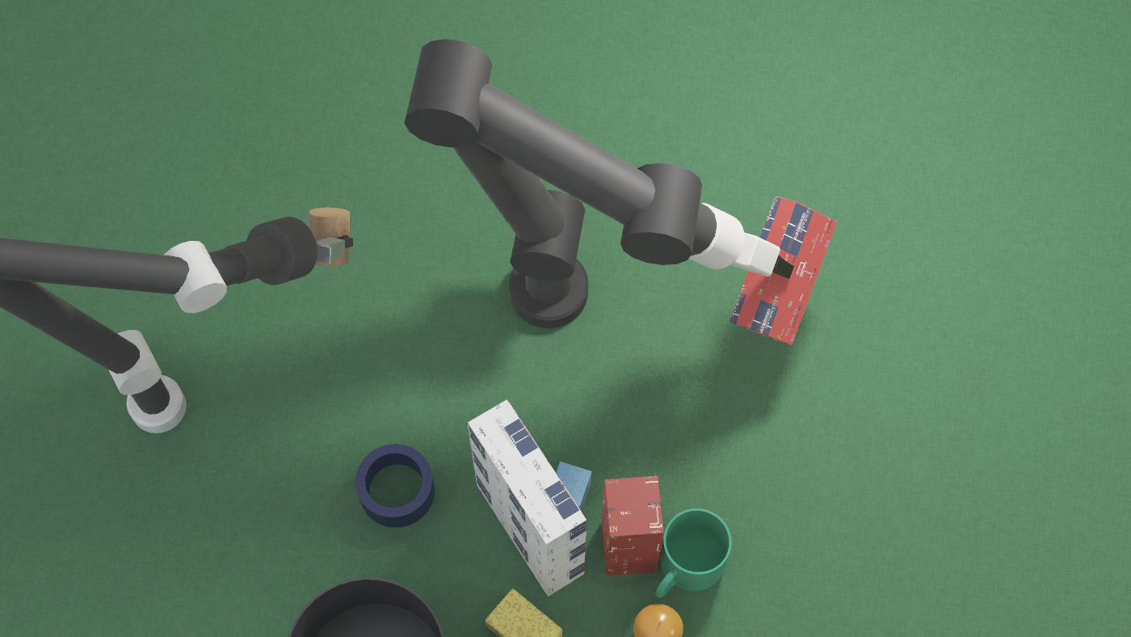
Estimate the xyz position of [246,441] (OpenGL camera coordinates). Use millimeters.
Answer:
(-438, -169, -2328)

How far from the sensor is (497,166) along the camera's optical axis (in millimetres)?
2038

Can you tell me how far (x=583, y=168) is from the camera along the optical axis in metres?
1.97

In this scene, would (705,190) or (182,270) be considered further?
(705,190)

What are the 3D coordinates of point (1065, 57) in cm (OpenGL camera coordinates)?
(76.0, 39.6, -257.5)

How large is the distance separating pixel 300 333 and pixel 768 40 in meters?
0.84

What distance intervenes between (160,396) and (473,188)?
1.792 ft

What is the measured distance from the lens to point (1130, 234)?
245.6 cm

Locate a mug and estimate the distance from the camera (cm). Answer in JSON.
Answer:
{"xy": [694, 550], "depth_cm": 226.3}

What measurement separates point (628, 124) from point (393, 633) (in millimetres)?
830

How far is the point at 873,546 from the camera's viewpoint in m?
2.27

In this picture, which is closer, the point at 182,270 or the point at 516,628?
the point at 182,270

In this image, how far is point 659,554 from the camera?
2.17m

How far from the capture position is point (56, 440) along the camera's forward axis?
2329 millimetres

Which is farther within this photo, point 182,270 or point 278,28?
point 278,28

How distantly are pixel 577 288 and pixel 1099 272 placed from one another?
29.62 inches

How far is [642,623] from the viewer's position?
85.63 inches

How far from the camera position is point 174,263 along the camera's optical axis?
1.94m
